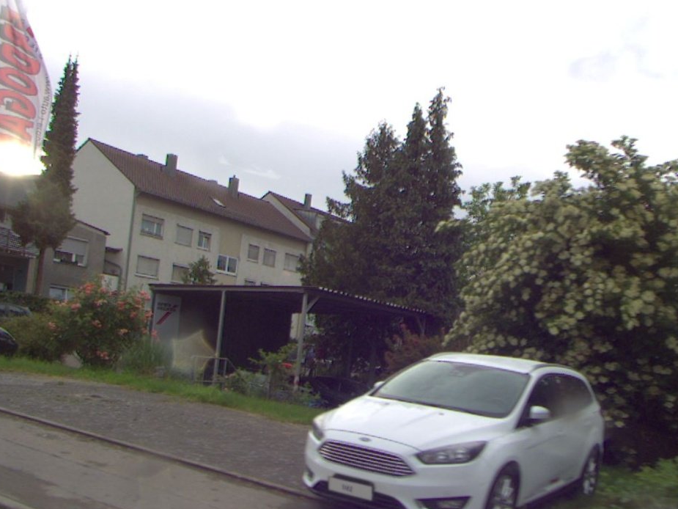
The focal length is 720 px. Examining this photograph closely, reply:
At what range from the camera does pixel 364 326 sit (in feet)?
106

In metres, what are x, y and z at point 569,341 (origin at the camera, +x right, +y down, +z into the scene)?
(3.60, 1.28, 10.94)

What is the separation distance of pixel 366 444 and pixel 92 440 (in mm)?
4029

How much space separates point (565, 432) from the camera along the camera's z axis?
677 centimetres

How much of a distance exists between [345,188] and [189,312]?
9.02 meters

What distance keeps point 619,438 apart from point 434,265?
18.5 m

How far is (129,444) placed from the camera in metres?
8.12

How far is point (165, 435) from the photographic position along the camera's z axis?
907cm

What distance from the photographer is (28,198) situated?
112 ft

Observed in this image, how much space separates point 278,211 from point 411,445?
60.7 meters

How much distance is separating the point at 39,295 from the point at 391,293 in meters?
16.3

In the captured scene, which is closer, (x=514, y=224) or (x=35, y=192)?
(x=514, y=224)

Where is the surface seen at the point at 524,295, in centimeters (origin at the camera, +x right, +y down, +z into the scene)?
(301, 63, 1152)

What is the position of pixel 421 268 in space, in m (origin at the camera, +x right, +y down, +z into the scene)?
(3.46, 0.59, 30.14)

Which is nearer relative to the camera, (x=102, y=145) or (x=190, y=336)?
(x=190, y=336)

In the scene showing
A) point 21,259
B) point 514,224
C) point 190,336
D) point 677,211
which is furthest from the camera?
point 21,259

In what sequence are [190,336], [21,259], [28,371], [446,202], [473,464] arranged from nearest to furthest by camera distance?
1. [473,464]
2. [28,371]
3. [190,336]
4. [446,202]
5. [21,259]

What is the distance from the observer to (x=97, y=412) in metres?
10.2

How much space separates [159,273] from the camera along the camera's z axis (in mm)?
50534

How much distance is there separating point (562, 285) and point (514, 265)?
83 centimetres

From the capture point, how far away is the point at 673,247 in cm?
1043

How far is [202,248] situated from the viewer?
5354cm

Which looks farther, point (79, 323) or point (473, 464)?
point (79, 323)
